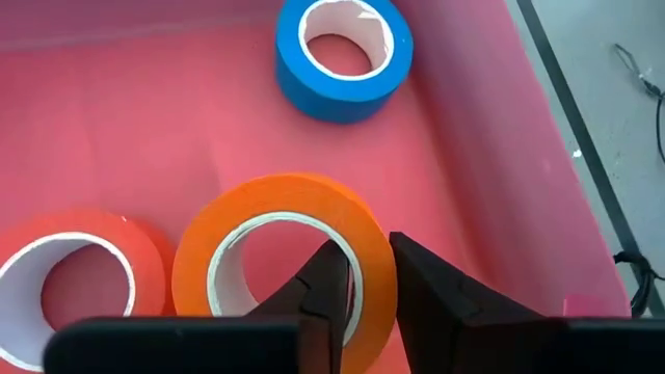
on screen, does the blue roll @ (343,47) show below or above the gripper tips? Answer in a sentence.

The blue roll @ (343,47) appears above the gripper tips in the 2D image.

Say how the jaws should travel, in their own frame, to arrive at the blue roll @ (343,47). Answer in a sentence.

The fingertips will meet the blue roll @ (343,47) after a gripper-frame move of 0.6cm to the left, 6.4cm up and 9.8cm forward.

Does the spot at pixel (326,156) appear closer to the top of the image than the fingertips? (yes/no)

Yes.

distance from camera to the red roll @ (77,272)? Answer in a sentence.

The red roll @ (77,272) lies at roughly 13.3cm from the camera.

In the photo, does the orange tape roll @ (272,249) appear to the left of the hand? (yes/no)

Yes.

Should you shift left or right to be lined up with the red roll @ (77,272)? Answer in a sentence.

Relative to my fingers, the red roll @ (77,272) is on my left.

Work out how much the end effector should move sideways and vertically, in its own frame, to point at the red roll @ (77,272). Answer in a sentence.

The sideways and vertical offset from the gripper's axis to the red roll @ (77,272) is 11.3cm to the left and 2.3cm down.

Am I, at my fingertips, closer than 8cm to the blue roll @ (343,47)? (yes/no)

No.

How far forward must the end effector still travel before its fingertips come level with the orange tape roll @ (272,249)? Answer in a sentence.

Looking down the gripper's axis, the fingertips are behind the orange tape roll @ (272,249) by 3.5cm.

